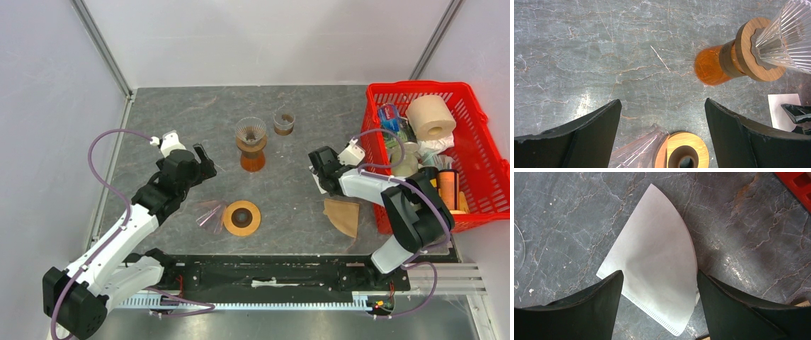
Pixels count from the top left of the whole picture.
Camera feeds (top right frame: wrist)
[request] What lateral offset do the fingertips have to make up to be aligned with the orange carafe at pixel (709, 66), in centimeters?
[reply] Right 9.2 cm.
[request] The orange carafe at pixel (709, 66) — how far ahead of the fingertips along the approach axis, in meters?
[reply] 0.139 m.
